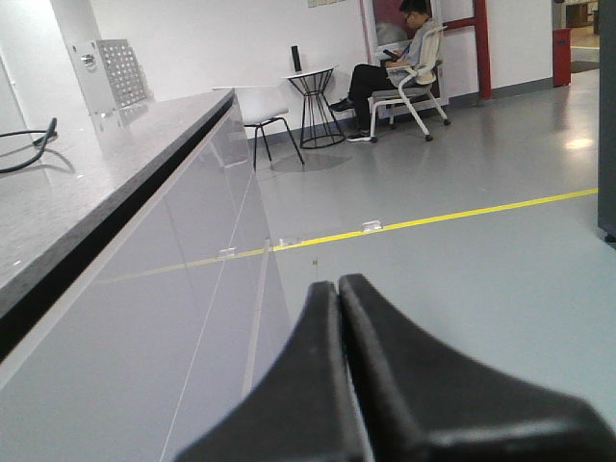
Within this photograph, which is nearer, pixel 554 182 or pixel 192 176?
pixel 192 176

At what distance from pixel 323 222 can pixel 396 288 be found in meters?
0.851

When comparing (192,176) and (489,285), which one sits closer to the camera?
(192,176)

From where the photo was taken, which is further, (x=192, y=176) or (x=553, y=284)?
(x=553, y=284)

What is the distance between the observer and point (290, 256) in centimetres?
234.8

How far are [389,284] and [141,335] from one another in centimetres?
157.4

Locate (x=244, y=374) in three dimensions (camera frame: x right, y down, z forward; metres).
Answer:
(-0.088, 0.279, 0.808)

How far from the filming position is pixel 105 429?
0.362 metres

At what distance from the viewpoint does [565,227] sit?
2.059 metres

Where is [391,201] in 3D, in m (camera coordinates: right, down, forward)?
(0.545, -0.051, 2.752)

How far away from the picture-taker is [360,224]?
100.11 inches

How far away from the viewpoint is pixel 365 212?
2.690m

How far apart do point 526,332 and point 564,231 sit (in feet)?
2.419

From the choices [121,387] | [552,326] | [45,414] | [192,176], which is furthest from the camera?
[552,326]

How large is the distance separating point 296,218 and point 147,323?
93.19 inches

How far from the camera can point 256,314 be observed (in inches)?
39.47

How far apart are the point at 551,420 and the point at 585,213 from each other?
8.021 feet

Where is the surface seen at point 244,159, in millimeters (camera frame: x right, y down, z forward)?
(-132, -129, 1201)

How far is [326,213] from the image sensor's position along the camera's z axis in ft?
9.177

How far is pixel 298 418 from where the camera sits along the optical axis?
0.062 meters

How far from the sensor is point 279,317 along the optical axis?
130.7 centimetres

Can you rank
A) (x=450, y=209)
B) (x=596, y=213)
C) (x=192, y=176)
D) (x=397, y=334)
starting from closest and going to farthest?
(x=397, y=334) < (x=192, y=176) < (x=596, y=213) < (x=450, y=209)
